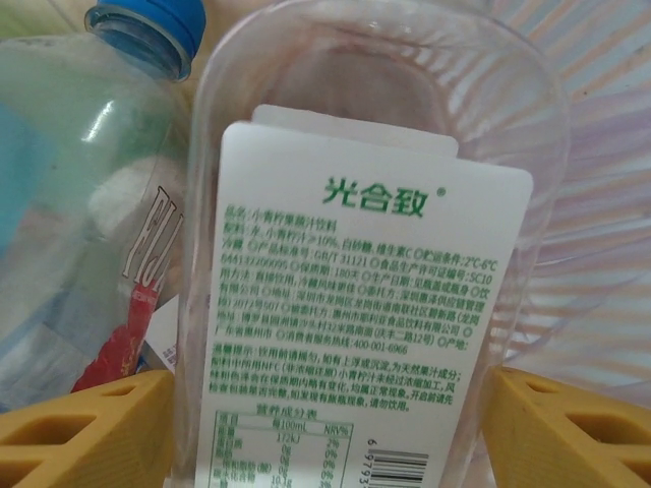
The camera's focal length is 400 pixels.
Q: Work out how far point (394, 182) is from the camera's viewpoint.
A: Roughly 74 millimetres.
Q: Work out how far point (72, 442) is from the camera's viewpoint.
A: Roughly 61 millimetres.
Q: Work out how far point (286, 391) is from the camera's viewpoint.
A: Roughly 83 millimetres.
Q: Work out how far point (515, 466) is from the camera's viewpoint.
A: Roughly 78 millimetres.
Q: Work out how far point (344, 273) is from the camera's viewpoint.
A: Roughly 78 millimetres.
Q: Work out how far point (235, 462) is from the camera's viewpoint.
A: Roughly 86 millimetres.
